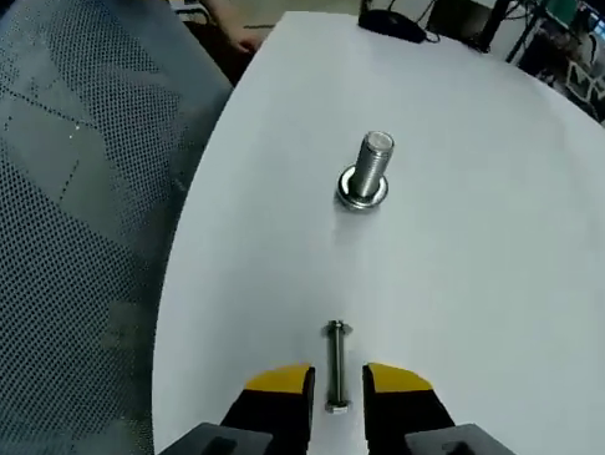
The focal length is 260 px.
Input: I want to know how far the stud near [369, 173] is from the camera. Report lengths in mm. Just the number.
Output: 165
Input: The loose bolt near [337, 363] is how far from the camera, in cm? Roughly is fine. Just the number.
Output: 15
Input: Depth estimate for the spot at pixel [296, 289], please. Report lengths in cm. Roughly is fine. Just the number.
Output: 18
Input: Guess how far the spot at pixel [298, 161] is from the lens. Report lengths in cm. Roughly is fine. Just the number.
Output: 22
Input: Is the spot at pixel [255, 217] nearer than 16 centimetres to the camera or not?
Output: no
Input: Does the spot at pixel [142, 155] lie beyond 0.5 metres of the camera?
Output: no
